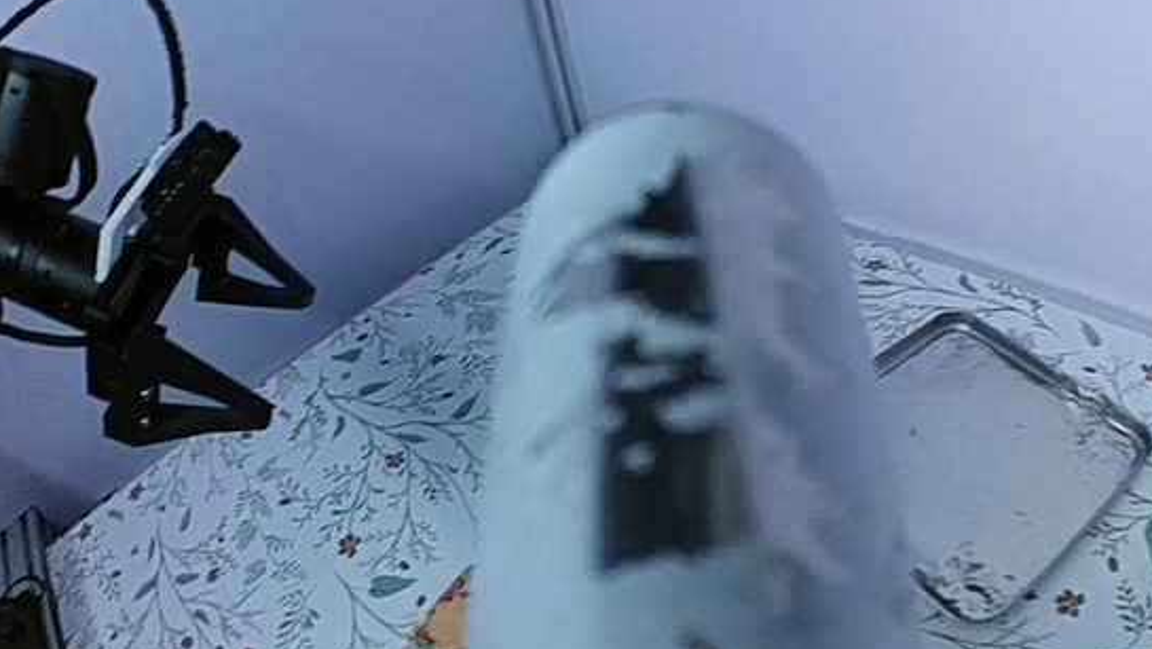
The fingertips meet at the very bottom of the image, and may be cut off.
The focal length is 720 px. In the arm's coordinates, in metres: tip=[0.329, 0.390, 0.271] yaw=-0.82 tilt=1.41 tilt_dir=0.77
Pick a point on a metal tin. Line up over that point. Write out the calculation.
Metal tin: at (694, 540)
Going straight down, the gripper lands at: (684, 634)
Error right in the image ≈ 0.007 m
Error up in the image ≈ -0.007 m, ignoring height (the point only appears above the landing spot because of the viewpoint)
Image right, in the arm's axes = (cos(yaw), sin(yaw)) = (cos(-0.82), sin(-0.82)) = (0.682, -0.731)
Image up, in the arm's axes = (-sin(yaw), cos(yaw)) = (0.731, 0.682)
Move = error right × image right + error up × image up = 0.007 × (0.682, -0.731) + (-0.007) × (0.731, 0.682) = (0.000, -0.010) m
New position = tip + move = (0.329, 0.390) + (0.000, -0.010) = (0.329, 0.380) m
Length of the move = √(0.000² + (-0.010)²) = 0.010 m
Already lined up (within 0.02 m)? 0.010 < 0.02, so yes
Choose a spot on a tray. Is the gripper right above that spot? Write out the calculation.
Tray: at (1017, 455)
Going straight down, the gripper lands at: (684, 634)
Error right in the image ≈ 0.169 m
Error up in the image ≈ 0.212 m
Image right, in the arm's axes = (cos(yaw), sin(yaw)) = (cos(-0.82), sin(-0.82)) = (0.682, -0.731)
Image up, in the arm's axes = (-sin(yaw), cos(yaw)) = (0.731, 0.682)
Move = error right × image right + error up × image up = 0.169 × (0.682, -0.731) + 0.212 × (0.731, 0.682) = (0.270, 0.021) m
New position = tip + move = (0.329, 0.390) + (0.270, 0.021) = (0.599, 0.411) m
Length of the move = √(0.270² + 0.021²) = 0.271 m
Lined up (within 0.02 m)? 0.271 ≥ 0.02, so no
